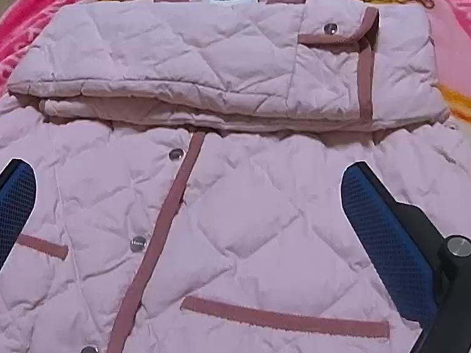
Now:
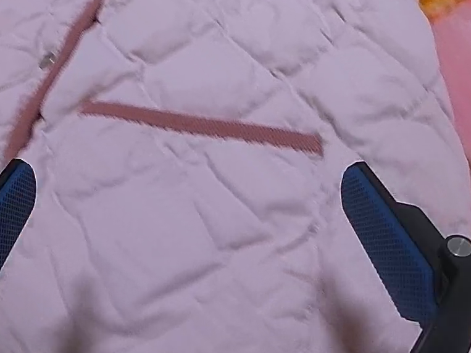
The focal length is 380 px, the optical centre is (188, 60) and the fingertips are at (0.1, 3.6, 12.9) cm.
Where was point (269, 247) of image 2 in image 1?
out of view
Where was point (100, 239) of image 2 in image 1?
out of view
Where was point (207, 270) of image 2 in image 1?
out of view
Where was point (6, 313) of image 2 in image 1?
out of view
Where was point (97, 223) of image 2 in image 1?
out of view
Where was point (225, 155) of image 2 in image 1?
[313, 347]
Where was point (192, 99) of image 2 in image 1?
[284, 297]
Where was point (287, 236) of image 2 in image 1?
out of view
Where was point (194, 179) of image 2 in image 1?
out of view
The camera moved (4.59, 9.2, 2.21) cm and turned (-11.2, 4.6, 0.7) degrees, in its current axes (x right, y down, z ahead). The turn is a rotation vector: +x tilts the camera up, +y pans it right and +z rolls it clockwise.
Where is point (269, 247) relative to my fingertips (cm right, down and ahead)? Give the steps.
Match in image 1: out of view, so can't triangulate
Depth by eye: about 15.5 cm
Right of the camera: about 3.7 cm
Down from the camera: about 8.5 cm
From the fingertips = (right, down, depth) - fingertips = (3.7, 8.5, 15.5) - (0.1, 3.6, 12.9) = (3.6, 4.9, 2.6) cm
Between the fingers? no
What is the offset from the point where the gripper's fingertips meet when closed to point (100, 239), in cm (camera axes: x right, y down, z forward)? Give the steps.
Match in image 1: out of view, so can't triangulate
Depth by eye: about 16.4 cm
Right of the camera: about -4.2 cm
Down from the camera: about 8.6 cm
From the fingertips = (right, down, depth) - fingertips = (-4.2, 8.6, 16.4) - (0.1, 3.6, 12.9) = (-4.3, 5.0, 3.5) cm
Between the fingers? no
